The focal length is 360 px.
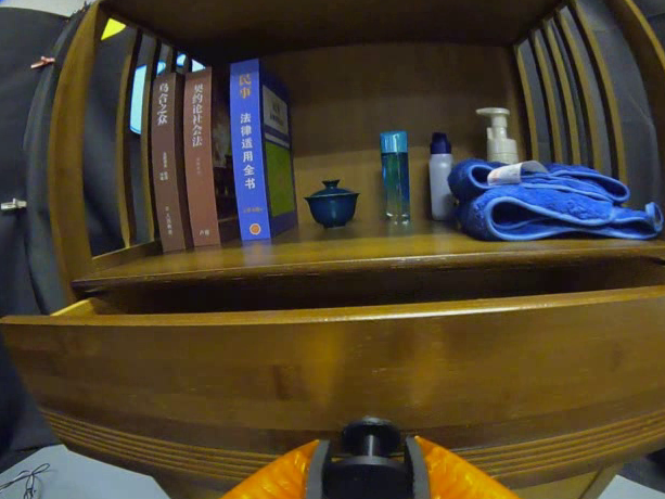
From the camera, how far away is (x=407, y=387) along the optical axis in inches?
5.34

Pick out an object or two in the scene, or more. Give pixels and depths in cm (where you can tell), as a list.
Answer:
- round dark knob (368,466): 10.2 cm
- folded blue towel (553,204): 23.6 cm
- white bottle (439,179)
- pump bottle (499,136): 42.4 cm
- drawer (383,369): 13.6 cm
- tall clear blue bottle (395,174)

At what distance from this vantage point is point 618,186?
0.793 feet

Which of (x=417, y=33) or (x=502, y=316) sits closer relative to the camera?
(x=502, y=316)

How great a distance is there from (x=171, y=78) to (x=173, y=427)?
1.413 ft

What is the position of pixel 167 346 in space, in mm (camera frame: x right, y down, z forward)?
(-79, 49, 149)

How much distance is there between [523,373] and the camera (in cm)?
12.9

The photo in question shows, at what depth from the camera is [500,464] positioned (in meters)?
0.127

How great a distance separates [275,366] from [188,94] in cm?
40.3

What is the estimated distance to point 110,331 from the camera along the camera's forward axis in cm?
15.4

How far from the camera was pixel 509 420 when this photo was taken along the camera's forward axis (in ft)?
0.430

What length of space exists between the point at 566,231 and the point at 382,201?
1.110 feet

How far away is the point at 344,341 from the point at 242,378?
0.052 m

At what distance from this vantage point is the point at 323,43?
0.509 m

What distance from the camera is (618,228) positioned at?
231 mm

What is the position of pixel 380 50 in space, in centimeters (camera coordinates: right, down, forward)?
(6.7, -39.0, 50.7)

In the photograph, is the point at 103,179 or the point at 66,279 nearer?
the point at 66,279

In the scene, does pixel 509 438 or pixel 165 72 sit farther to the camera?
pixel 165 72
